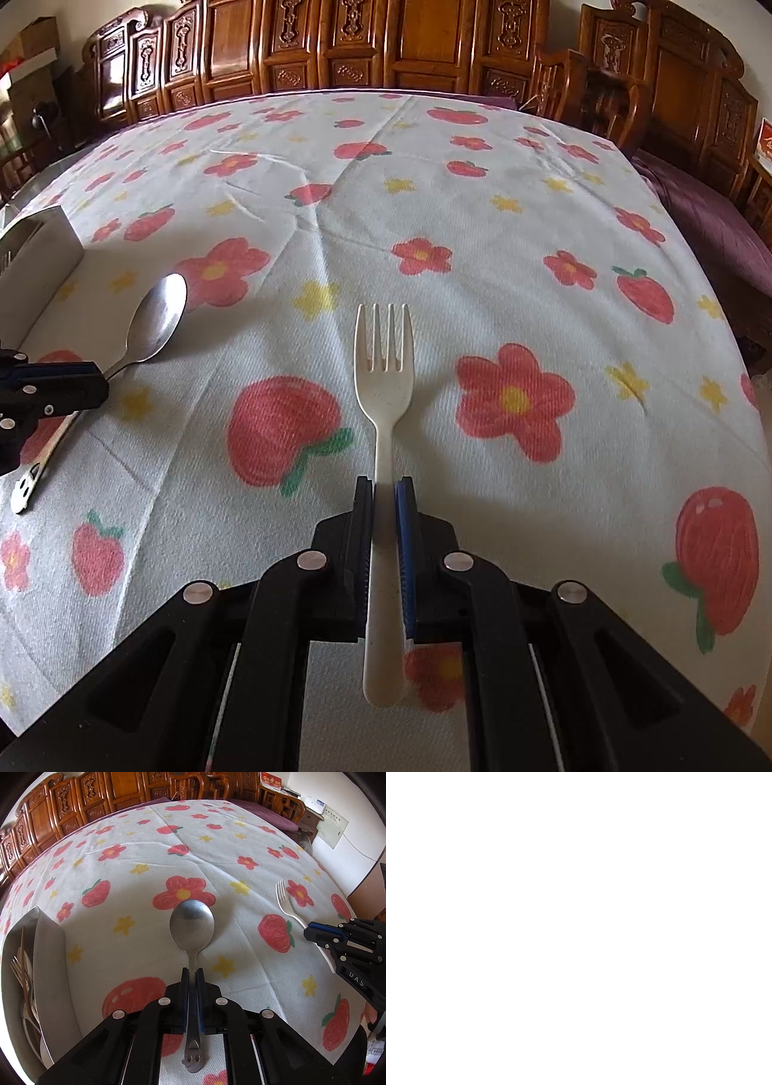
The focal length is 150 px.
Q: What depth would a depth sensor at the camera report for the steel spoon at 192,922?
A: Approximately 14.1 cm.
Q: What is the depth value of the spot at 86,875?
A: 19.0 cm.
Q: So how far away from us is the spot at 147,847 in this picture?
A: The spot at 147,847 sits about 21.6 cm away.
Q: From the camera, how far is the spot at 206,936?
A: Its depth is about 14.1 cm.
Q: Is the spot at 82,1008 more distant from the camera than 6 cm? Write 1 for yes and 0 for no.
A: 1
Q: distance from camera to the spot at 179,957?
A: Approximately 13.7 cm.
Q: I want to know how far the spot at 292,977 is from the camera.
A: Roughly 12.9 cm.
